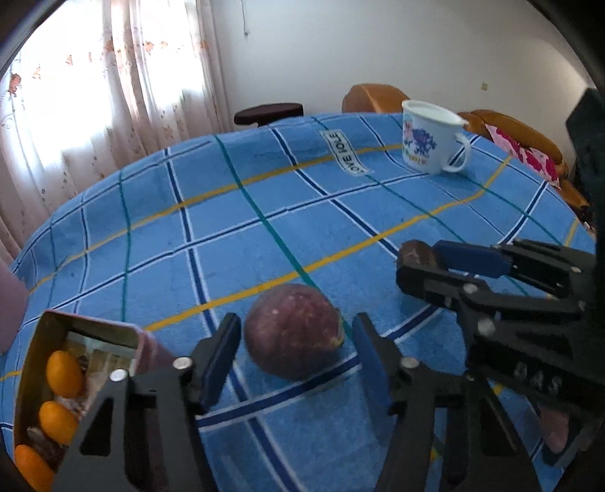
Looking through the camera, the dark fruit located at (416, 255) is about 12.4 centimetres away.
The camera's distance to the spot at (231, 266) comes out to 18.4 centimetres.
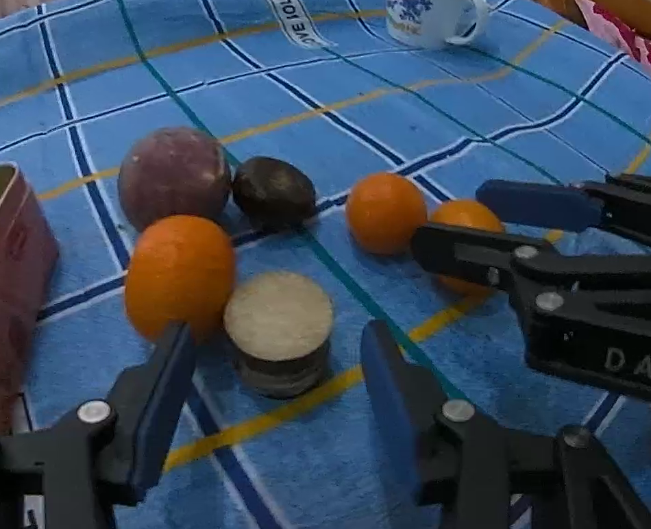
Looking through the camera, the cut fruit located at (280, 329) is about 12.3 centimetres away.
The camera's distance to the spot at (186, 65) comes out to 30.1 centimetres.
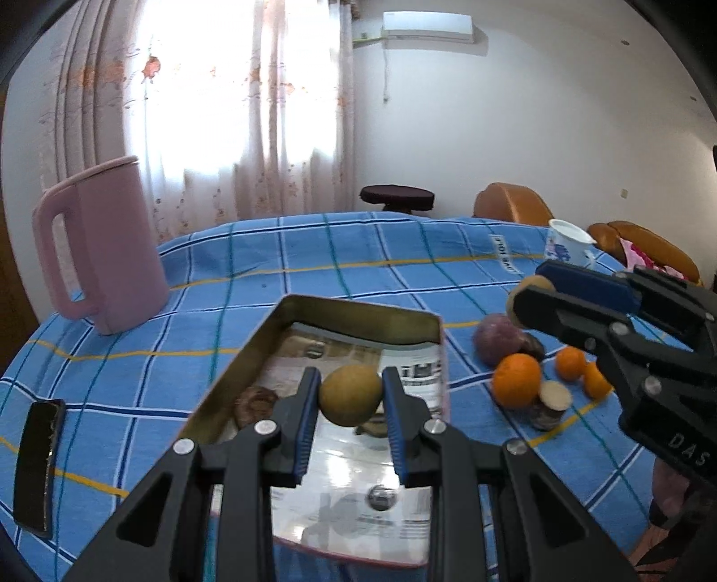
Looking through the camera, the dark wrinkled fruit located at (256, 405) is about 16.5 centimetres away.
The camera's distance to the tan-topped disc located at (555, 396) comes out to 16.5 centimetres.
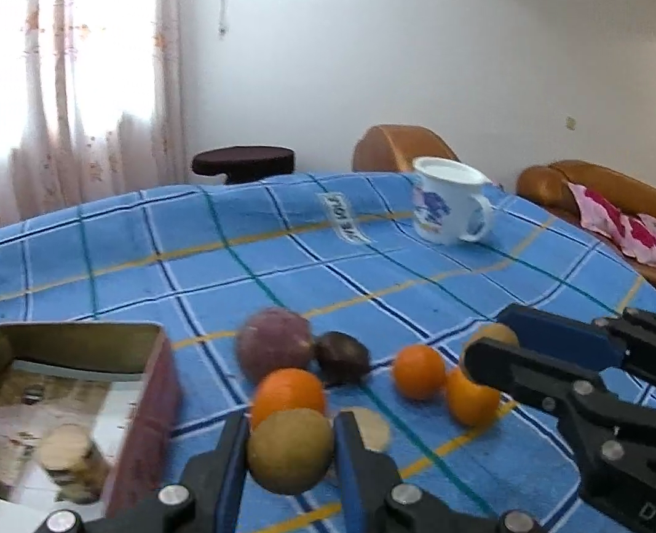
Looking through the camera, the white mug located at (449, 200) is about 44.6 centimetres away.
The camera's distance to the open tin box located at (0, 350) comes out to 19.0 centimetres.
